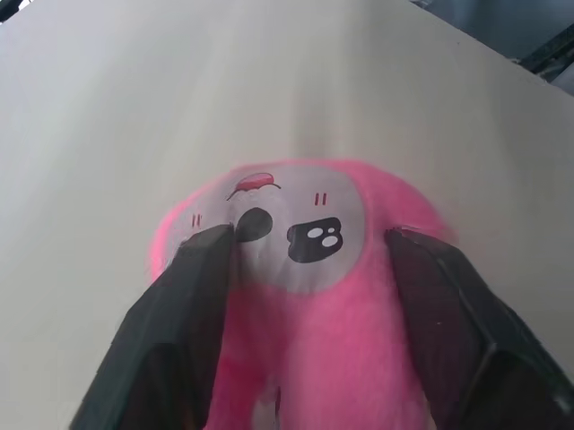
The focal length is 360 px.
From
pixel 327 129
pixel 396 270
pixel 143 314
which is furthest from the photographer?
pixel 327 129

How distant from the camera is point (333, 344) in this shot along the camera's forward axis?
3.24 inches

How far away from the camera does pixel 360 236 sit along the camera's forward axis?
9.3 centimetres

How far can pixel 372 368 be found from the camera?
0.078 metres

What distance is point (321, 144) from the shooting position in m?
0.186

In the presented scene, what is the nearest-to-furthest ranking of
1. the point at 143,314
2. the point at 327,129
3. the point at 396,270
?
the point at 143,314 → the point at 396,270 → the point at 327,129

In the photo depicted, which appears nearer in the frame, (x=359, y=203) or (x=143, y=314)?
(x=143, y=314)

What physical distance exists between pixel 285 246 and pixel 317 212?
0.042 feet

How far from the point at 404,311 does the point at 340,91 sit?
0.150 meters

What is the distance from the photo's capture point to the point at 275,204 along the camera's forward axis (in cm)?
10.3

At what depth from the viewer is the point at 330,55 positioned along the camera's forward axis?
8.59 inches

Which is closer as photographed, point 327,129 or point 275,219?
point 275,219

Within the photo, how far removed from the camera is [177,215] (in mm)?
122

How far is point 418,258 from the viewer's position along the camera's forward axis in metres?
0.079

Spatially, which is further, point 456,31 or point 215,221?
point 456,31

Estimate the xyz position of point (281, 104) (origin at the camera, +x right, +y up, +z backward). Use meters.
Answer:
(-0.003, 0.068, -0.213)

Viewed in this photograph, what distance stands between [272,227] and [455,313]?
52 millimetres

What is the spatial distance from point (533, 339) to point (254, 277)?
0.063 meters

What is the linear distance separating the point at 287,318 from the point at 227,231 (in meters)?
0.027

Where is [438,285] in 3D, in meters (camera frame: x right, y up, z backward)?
(0.030, -0.014, -0.070)

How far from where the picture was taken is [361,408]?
3.00 inches

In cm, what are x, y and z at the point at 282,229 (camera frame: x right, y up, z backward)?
(-0.1, -0.4, -9.8)

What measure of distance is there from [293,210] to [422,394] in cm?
5.4
